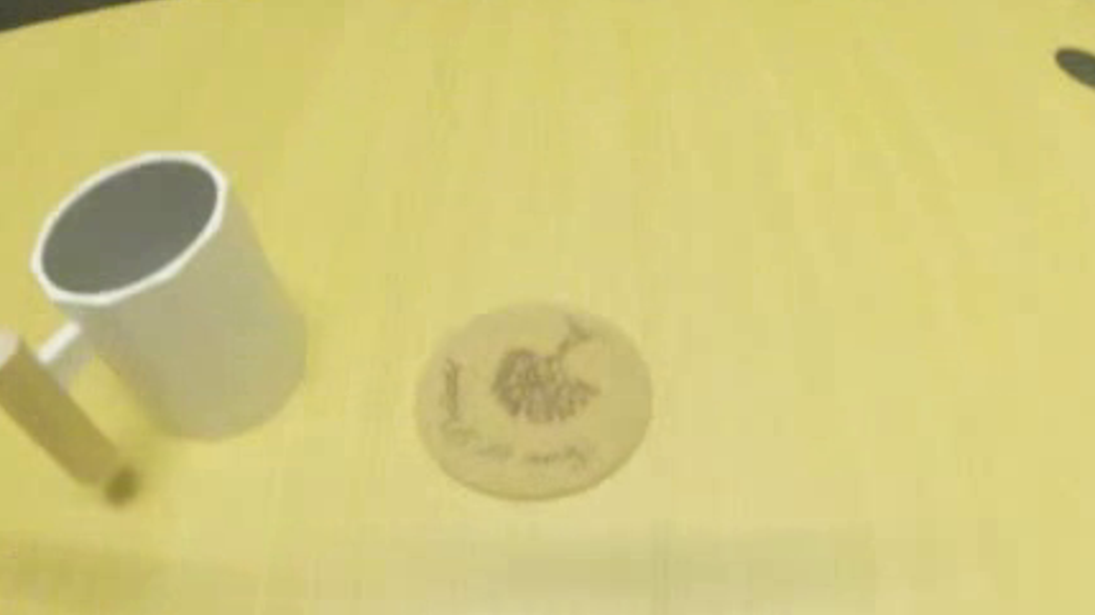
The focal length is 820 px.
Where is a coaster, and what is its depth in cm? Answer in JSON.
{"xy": [537, 401], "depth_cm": 32.4}
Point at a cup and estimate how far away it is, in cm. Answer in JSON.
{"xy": [116, 253], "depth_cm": 29.6}
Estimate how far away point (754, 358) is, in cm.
32.6
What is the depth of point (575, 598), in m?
0.276
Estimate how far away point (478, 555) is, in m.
0.290
